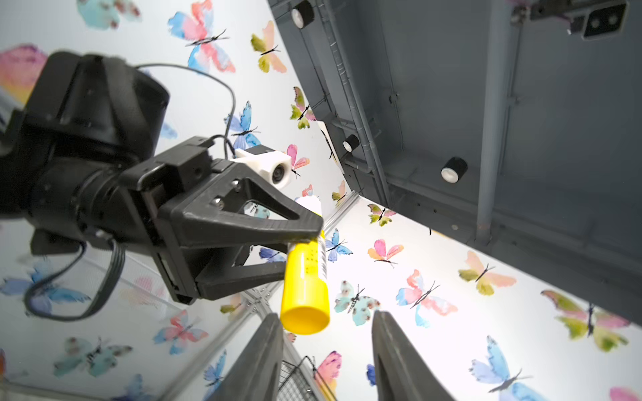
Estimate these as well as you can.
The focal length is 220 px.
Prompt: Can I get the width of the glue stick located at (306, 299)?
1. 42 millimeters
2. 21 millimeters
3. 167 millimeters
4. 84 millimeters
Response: 2

